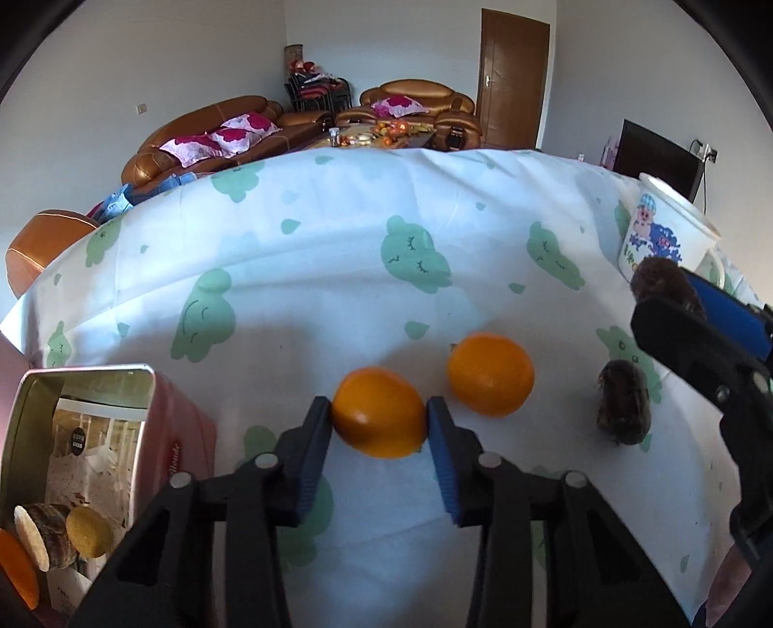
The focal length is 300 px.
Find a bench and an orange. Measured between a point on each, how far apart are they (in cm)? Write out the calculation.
Bench: at (314, 271), depth ≈ 18.4 cm
Orange: at (379, 411), depth ≈ 10.3 cm
Offset across the image ≈ 7.9 cm
Depth offset = 18.4 - 10.3 = 8.1 cm
Total distance = √(offset across the image² + depth offset²) = √(7.9² + 8.1²) = 11.3 cm
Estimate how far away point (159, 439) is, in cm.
7.8
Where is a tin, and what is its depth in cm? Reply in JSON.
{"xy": [160, 425], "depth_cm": 8.1}
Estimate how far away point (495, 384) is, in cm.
11.3
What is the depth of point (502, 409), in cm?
11.6
